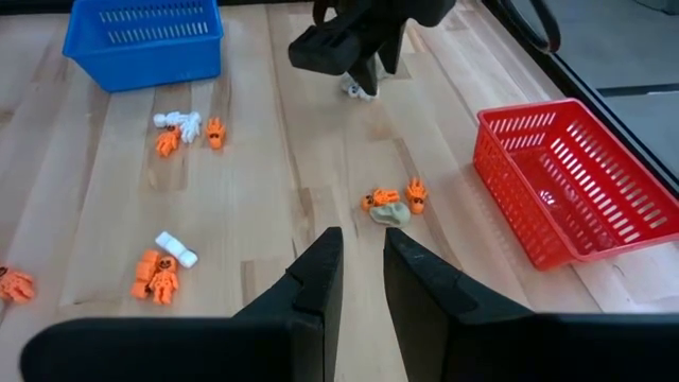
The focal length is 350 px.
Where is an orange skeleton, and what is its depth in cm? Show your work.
Position in the image: (17, 292)
Edges: (17, 271), (17, 301)
Span in the image = 301 − 271 = 30 px
Actual span ≈ 2.2 cm
Depth = focal length × actual span ÷ span in the image = 350 × 2.2 ÷ 30 = 25.7 cm
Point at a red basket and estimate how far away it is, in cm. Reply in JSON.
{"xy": [588, 208], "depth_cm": 32.1}
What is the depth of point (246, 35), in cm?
46.6
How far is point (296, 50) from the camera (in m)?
0.279
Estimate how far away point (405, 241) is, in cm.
9.5
